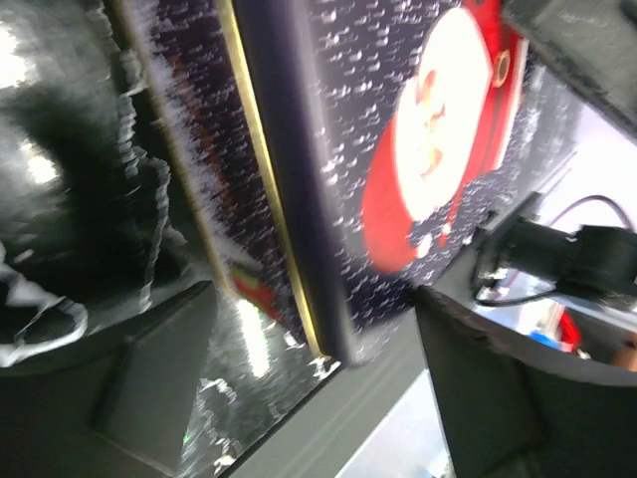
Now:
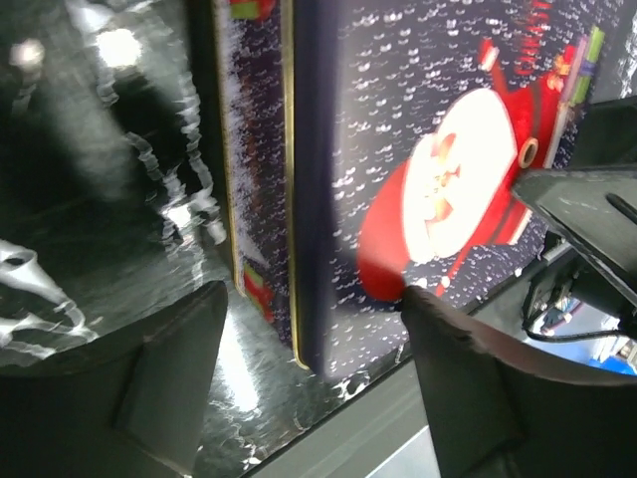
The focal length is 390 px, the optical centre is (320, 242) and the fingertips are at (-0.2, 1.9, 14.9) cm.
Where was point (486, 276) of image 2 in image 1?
[478, 209]
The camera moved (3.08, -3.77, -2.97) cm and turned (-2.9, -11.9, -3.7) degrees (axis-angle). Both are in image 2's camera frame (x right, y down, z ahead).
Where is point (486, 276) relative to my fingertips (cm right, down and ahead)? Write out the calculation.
Same point in image 1: (478, 209)
Lens distortion: small
With the camera's turn undone = (478, 209) rotated by (2.9, 11.9, 3.7) degrees = (587, 198)
Disparity in x = 587 - 486 = 101 px
Pixels from centre = 587 - 320 = 267 px
Depth = (focal length * move right - pixels from centre * move ahead) / disparity = (390 * 3.08 - 267 * (-2.97)) / 101 = (1201.2 - (-792.99)) / 101 = 1994.19 / 101 = 19.7 cm
Right of the camera = (x - centre x) * depth / focal length = (486 - 320) * 19.7 / 390 = 8.4 cm
Down from the camera = (y - centre y) * depth / focal length = (276 - 242) * 19.7 / 390 = 1.7 cm
Offset = (right, down, depth) - fingertips = (8.4, 1.7, 19.7) - (-0.2, 1.9, 14.9) = (8.6, -0.2, 4.8) cm
Between the fingers? no
